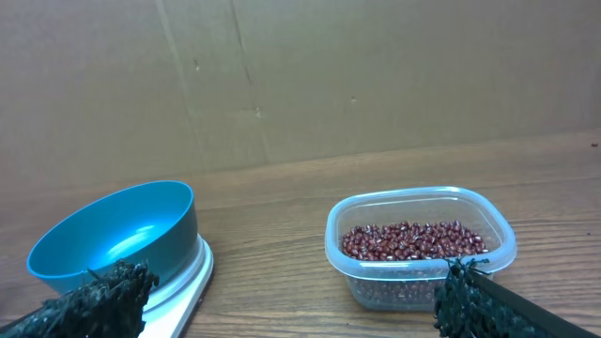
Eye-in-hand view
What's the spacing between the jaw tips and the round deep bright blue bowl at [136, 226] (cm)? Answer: Approx. 38.5 cm.
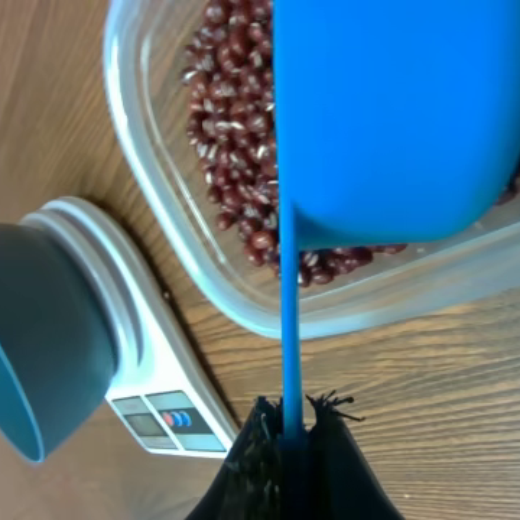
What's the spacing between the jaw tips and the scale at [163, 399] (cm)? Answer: Approx. 28.0 cm.
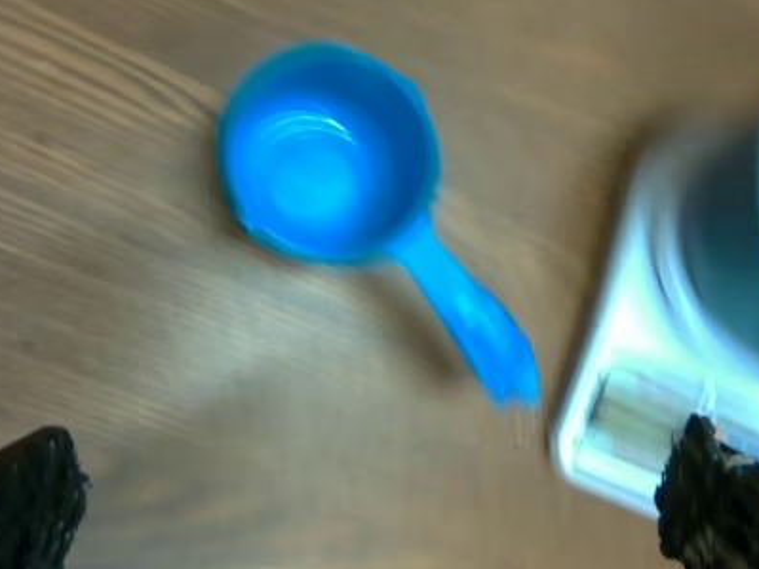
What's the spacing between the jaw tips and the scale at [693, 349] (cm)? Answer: Approx. 27.6 cm.
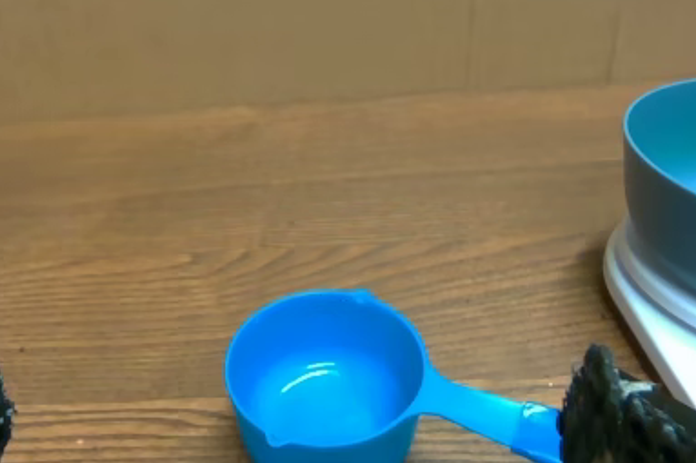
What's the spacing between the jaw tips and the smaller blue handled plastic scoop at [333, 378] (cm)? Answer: Approx. 21.2 cm.
